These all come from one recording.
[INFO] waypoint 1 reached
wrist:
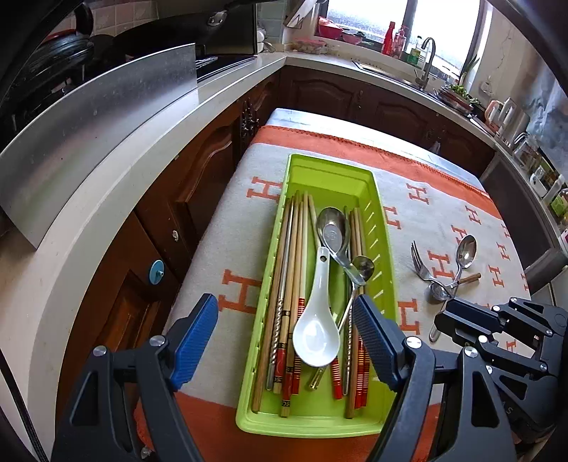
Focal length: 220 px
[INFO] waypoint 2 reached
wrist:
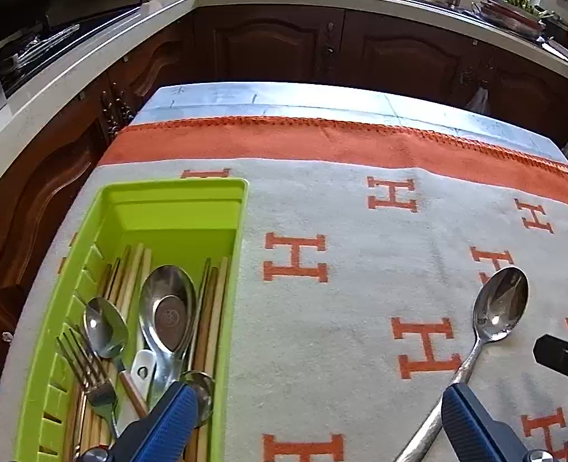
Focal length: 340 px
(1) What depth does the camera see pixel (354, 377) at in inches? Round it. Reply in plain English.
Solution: Roughly 7 inches.
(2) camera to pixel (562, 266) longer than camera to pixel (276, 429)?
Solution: Yes
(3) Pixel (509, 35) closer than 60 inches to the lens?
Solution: Yes
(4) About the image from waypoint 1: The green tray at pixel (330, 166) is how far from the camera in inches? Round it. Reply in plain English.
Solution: It's roughly 11 inches from the lens.
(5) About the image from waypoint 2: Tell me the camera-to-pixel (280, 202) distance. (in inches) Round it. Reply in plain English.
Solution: 11 inches from the camera.
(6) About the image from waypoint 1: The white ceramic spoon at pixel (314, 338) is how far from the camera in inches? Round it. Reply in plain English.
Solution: I'd estimate 7 inches.
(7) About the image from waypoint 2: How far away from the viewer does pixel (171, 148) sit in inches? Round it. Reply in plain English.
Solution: It's roughly 14 inches from the lens.
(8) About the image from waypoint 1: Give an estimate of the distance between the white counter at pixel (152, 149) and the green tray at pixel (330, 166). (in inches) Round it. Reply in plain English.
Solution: Somewhere around 9 inches.
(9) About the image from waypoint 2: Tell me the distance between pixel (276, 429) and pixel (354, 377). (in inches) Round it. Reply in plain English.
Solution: Just about 2 inches.
